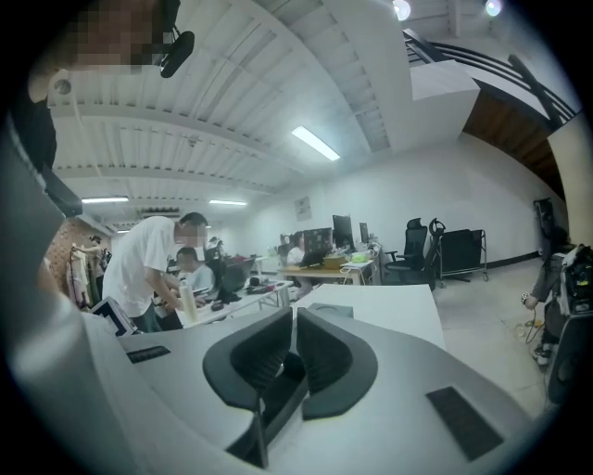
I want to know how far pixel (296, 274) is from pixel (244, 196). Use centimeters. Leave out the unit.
436.2

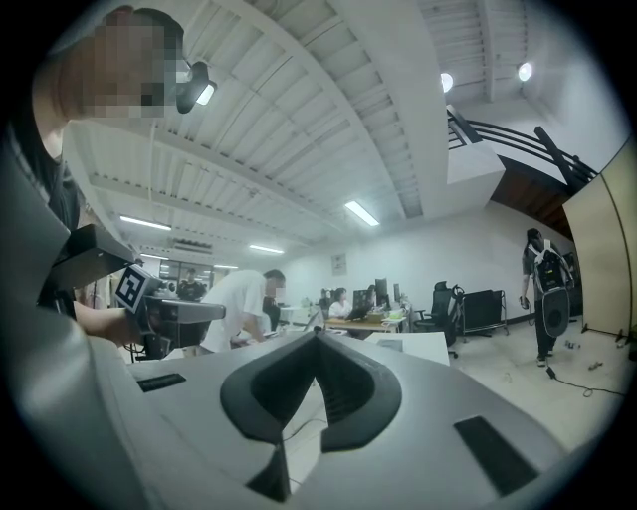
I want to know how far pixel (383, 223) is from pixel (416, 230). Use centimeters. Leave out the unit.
92.3

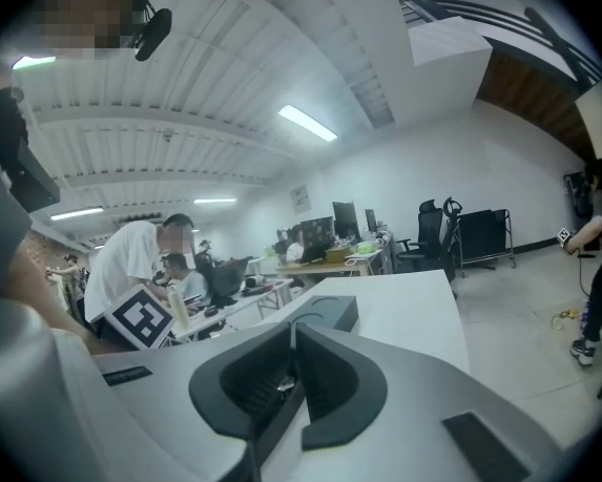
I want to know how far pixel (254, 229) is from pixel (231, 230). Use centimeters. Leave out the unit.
108.1

